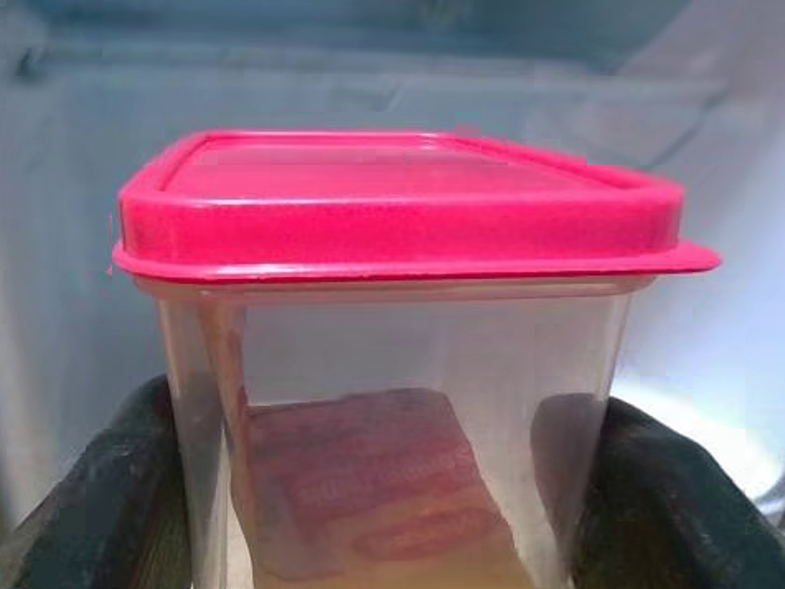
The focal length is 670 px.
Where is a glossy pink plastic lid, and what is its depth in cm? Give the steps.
Pixel: (396, 202)
Opposite edges: (117, 207), (681, 207)
Size in the image = 681 - 117 = 564 px
Real size ≈ 5.9 cm
Distance = focal length * real size / size in the image = 670 * 5.9 / 564 = 7.0 cm
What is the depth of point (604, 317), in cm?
7.6
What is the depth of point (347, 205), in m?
0.065
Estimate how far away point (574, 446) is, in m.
0.084
